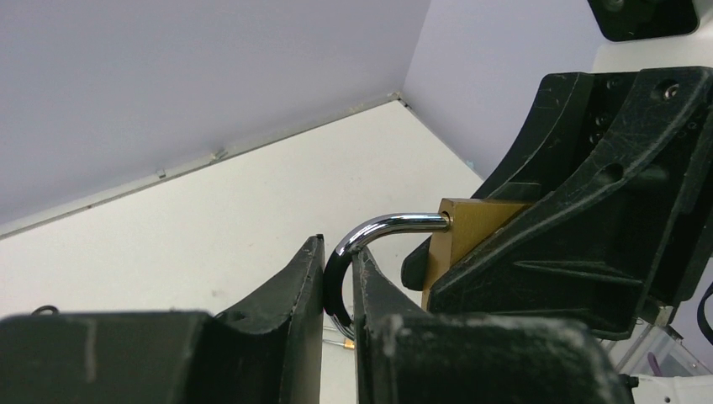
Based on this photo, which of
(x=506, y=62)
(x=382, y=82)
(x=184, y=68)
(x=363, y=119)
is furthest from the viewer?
(x=382, y=82)

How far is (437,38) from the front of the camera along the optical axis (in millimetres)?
855

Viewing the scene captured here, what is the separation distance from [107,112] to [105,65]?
8.2cm

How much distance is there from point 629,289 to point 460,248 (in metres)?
0.060

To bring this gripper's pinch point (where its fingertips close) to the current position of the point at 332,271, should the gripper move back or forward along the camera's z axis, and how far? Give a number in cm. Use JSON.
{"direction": "back", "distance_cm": 2.2}

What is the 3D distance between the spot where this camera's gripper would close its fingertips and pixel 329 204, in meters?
0.580

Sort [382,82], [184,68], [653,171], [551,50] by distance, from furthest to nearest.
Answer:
[382,82] > [551,50] > [184,68] > [653,171]

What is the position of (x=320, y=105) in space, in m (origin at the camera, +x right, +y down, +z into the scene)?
(-0.081, -0.243, 0.876)

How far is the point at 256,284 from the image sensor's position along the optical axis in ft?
1.996

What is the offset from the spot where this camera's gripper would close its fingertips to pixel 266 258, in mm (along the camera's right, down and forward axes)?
(-148, 74, 488)

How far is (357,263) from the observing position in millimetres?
115

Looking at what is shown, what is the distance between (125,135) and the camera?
2.053 feet

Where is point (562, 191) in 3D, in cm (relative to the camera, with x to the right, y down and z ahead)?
(7.2, -0.5, 12.5)

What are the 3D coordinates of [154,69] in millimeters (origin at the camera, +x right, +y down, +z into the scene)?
(-318, -218, 573)

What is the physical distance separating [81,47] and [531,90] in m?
0.766

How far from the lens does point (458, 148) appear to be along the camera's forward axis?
3.054 ft

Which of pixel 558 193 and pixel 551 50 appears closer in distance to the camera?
pixel 558 193

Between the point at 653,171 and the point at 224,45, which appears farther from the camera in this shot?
the point at 224,45

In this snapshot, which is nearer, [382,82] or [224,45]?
[224,45]

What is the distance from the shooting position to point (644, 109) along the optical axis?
0.116 m

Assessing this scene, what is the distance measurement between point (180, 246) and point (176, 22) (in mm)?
356

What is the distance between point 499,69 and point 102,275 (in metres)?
0.834

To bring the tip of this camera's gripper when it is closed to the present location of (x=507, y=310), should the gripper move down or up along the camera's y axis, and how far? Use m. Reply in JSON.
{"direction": "down", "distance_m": 0.021}

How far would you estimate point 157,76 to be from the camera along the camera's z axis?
0.584 meters

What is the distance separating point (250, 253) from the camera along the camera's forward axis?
2.094 feet

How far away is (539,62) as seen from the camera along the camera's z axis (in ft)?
2.273

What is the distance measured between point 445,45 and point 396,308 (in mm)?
886
